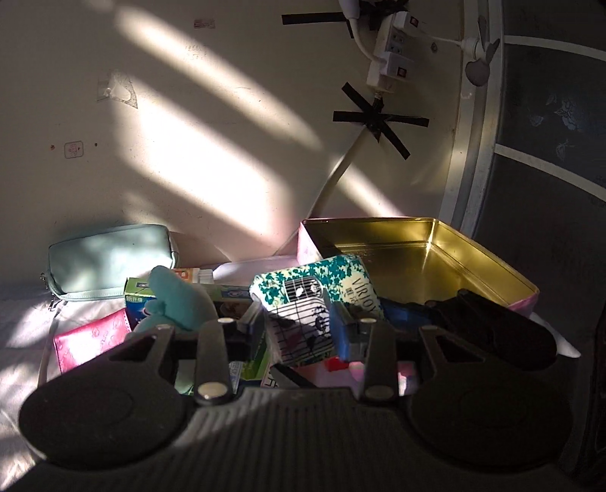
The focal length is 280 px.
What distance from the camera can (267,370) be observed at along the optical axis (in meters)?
0.233

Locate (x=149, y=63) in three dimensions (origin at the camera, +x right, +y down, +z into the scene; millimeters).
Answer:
(-200, -248, 292)

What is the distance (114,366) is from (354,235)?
1.614 feet

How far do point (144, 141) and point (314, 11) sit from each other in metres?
0.330

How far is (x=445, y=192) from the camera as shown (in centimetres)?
60.8

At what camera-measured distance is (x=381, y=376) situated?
65 mm

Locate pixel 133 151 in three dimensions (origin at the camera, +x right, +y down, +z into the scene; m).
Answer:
(-0.230, -0.131, 0.341)

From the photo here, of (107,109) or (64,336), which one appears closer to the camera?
(64,336)

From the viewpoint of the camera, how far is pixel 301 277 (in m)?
0.154

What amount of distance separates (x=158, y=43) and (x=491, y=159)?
678 mm

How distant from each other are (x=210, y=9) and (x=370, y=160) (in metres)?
0.380

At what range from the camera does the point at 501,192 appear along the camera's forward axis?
1.672 ft

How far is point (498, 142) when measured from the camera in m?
0.489

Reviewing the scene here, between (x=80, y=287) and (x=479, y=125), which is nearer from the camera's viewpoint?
(x=80, y=287)

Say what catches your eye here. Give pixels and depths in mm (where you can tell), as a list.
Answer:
- cream wall (189, 170): 387 mm
- white bed sheet (23, 322)

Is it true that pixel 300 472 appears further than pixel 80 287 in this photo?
No

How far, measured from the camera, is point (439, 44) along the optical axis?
1.410 ft

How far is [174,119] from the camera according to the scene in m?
0.344
